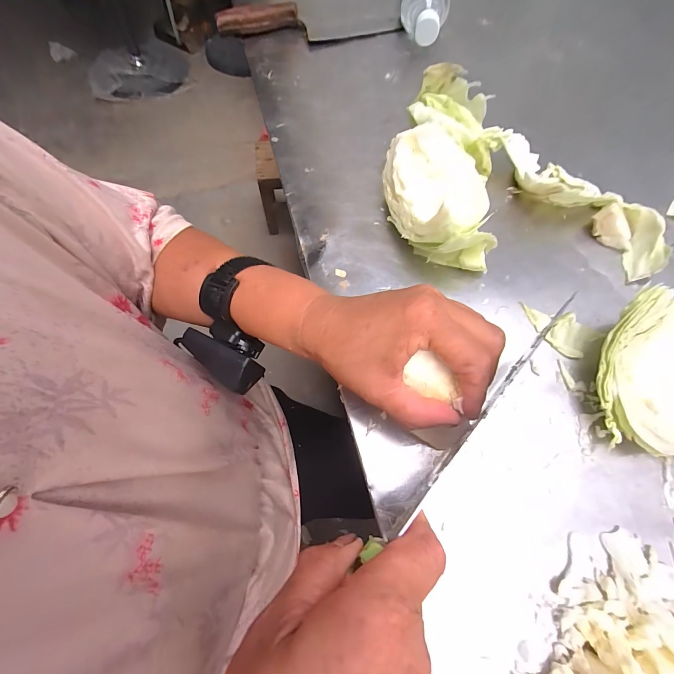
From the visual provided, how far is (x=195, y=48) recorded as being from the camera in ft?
6.539

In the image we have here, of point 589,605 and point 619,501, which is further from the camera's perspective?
point 619,501

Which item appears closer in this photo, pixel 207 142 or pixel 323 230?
pixel 323 230

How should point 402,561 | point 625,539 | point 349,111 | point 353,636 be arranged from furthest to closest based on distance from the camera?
point 349,111 > point 625,539 > point 402,561 > point 353,636

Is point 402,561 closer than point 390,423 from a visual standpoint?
Yes

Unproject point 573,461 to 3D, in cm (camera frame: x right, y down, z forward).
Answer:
(17.7, 9.3, 24.7)

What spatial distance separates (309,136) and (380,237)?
170mm

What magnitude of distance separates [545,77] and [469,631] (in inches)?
26.34

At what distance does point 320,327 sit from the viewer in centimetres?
21.5

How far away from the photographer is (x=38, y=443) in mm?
156

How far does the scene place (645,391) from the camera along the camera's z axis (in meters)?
0.226

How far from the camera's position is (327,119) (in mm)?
405

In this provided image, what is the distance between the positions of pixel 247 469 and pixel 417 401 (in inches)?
7.70

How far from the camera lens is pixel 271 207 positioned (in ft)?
4.045

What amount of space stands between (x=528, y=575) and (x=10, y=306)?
1.107 feet

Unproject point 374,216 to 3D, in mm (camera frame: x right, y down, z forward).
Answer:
(39, -124, 338)

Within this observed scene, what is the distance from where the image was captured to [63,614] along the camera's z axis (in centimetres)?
15.6

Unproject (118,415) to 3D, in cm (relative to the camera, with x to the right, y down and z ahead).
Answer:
(-13.2, 4.7, 19.9)

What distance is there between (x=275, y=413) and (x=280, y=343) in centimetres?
25.8

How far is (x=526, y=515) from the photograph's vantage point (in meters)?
0.230

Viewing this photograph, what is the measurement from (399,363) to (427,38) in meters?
0.503

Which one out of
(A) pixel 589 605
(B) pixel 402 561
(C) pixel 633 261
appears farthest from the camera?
(C) pixel 633 261

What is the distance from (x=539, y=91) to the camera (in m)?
0.473
